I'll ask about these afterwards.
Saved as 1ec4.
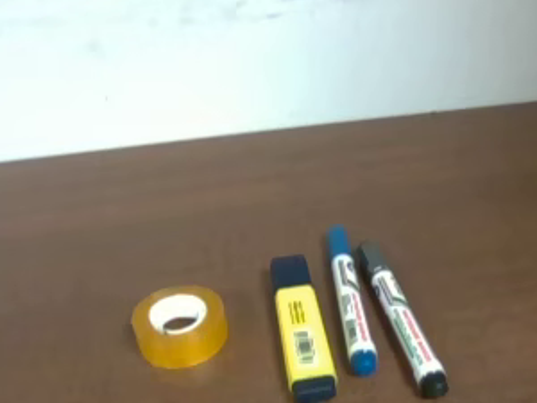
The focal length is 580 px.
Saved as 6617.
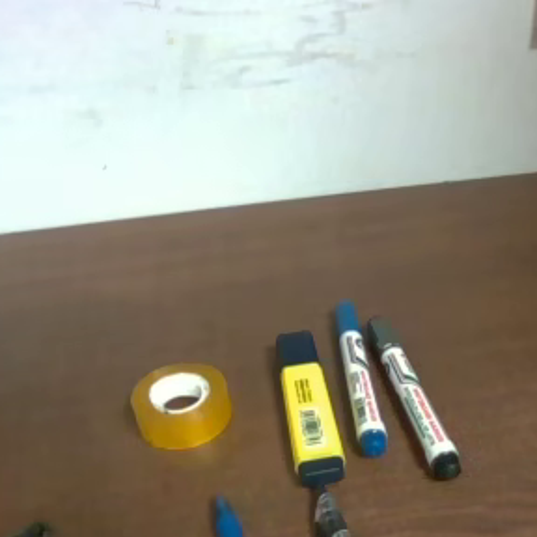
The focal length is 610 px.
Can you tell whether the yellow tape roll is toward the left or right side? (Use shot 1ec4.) Left
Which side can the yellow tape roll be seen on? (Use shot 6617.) Left
